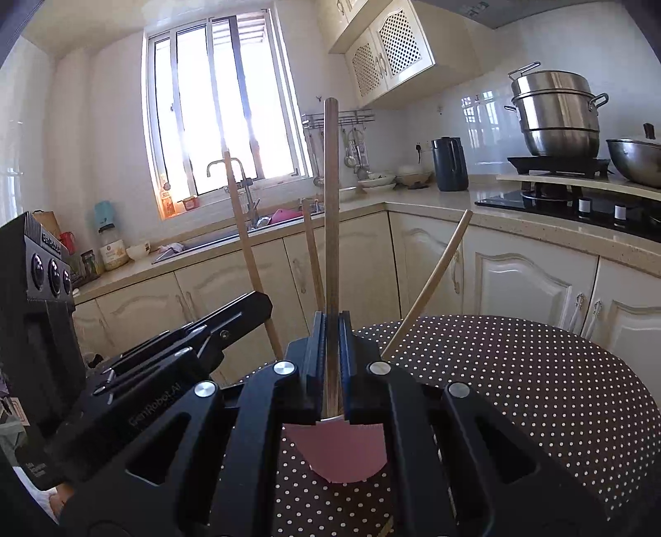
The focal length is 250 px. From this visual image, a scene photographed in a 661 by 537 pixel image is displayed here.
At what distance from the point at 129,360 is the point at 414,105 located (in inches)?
68.67

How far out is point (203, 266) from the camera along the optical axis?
2.734 feet

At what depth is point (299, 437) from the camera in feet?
0.443

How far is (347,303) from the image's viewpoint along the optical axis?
1054mm

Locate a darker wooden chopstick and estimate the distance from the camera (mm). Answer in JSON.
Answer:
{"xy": [331, 207], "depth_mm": 124}

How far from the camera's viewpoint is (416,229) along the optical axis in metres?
0.865

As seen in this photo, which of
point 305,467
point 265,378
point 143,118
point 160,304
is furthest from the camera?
point 143,118

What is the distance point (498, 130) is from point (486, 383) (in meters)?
1.183

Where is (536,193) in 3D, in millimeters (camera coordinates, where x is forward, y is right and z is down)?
(537, 585, -174)

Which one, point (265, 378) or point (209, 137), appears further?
point (209, 137)

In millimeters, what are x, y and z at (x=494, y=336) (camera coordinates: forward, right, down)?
(281, 220, 110)

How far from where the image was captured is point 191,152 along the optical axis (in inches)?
50.96

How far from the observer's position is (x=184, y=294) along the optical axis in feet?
2.714

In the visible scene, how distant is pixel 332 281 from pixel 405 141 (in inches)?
67.60

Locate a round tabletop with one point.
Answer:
[537,393]

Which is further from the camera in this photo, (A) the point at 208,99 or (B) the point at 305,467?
(A) the point at 208,99

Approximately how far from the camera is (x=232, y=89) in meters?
1.278

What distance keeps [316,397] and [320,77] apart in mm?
1715

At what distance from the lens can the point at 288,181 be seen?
58.02 inches
